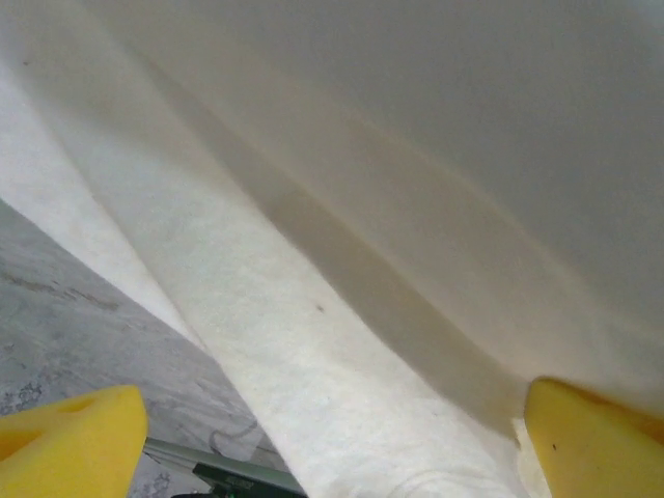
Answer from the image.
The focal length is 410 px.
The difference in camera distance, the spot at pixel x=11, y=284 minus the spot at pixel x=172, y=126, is 15.4 centimetres.
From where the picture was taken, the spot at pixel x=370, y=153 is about 6.9 centimetres away.
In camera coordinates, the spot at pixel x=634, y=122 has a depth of 5.0 centimetres.
